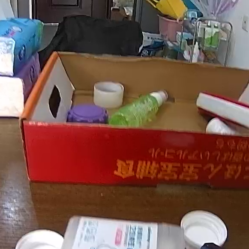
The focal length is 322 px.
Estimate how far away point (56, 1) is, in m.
4.197
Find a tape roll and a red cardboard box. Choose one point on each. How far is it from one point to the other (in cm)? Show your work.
Tape roll: at (108, 95), depth ≈ 45.3 cm
Red cardboard box: at (167, 162), depth ≈ 30.3 cm
Offset across the image ≈ 11.2 cm
Depth offset = 45.3 - 30.3 = 15.0 cm
Distance = √(offset across the image² + depth offset²) = √(11.2² + 15.0²) = 18.7 cm
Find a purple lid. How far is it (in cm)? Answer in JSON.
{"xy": [87, 115], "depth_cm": 40.6}
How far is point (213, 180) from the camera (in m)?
0.317
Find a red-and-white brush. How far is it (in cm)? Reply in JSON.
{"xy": [244, 117], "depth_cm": 32.5}
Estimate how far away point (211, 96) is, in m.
0.419
